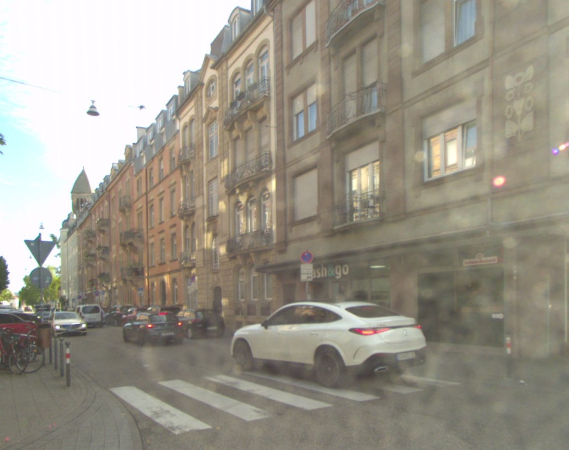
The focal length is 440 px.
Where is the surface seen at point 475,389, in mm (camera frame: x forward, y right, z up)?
(7929, 3520, -3026)

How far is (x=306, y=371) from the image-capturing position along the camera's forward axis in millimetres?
8153

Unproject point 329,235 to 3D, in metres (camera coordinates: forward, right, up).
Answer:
(17.37, 1.67, -0.46)

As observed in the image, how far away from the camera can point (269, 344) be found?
8764 mm

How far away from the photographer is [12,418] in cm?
603

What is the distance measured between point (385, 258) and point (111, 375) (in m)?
9.19

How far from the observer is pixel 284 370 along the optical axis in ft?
28.2

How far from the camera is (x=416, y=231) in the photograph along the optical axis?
14.1 m

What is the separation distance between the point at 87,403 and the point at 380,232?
11.0 m

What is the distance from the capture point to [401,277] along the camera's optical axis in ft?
46.8

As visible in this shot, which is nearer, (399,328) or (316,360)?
(399,328)

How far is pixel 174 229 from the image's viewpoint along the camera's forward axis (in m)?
33.7

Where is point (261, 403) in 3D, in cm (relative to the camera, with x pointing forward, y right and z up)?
(707, -40, -301)

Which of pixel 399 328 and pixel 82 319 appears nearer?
pixel 399 328

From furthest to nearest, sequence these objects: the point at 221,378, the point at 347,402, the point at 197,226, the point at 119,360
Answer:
the point at 197,226 > the point at 119,360 > the point at 221,378 > the point at 347,402

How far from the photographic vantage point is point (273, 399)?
736cm

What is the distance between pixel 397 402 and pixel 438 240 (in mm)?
5749

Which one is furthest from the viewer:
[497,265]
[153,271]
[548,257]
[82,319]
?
[153,271]

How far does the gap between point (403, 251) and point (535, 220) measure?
10.7 ft

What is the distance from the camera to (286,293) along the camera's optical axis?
20.0m

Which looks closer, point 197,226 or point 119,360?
point 119,360

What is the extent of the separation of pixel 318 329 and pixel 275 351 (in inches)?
55.7

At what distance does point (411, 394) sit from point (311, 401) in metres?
1.86
